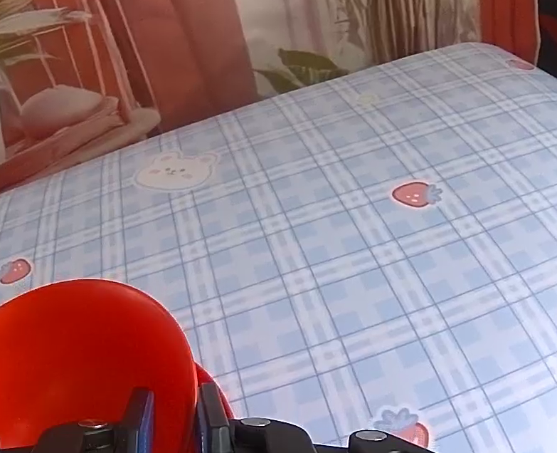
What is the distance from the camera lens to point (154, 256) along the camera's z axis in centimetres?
32.7

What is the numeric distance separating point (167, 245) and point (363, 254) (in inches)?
4.84

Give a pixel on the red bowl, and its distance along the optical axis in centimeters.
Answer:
(48, 353), 17.2 centimeters

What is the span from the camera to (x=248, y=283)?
294mm

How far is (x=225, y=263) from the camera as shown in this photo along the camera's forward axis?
1.020 feet

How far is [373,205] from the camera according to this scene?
1.069ft

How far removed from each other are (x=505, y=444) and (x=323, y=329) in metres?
0.107

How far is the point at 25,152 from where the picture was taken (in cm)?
52.5

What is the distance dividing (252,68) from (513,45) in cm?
34.7

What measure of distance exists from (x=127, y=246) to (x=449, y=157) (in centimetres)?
22.4

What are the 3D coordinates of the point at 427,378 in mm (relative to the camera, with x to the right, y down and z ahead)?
(71, 68, 232)

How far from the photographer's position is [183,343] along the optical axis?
0.466ft

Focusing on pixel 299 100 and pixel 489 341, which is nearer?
pixel 489 341

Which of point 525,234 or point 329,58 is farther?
point 329,58

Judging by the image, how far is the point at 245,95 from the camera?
58.6cm

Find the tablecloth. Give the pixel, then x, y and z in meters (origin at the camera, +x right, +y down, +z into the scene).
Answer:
[410, 289], at (0.070, 0.032, 0.272)

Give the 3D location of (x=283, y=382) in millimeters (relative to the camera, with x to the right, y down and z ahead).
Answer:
(4, 73, 243)

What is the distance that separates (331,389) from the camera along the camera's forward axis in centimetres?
23.6
